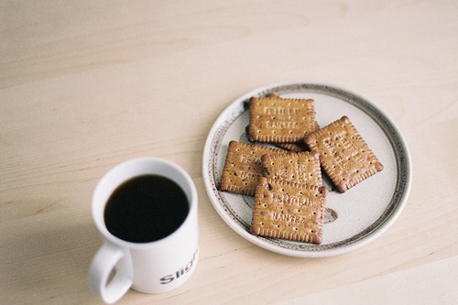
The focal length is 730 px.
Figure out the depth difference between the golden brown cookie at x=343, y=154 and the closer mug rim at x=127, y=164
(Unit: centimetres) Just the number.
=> 9.9
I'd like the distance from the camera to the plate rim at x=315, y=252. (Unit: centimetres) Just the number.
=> 60.8
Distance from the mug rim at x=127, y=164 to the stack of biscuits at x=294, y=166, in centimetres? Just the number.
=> 16.0
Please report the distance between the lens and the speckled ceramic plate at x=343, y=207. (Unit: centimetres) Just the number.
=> 64.2
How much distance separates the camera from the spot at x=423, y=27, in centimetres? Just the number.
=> 80.0
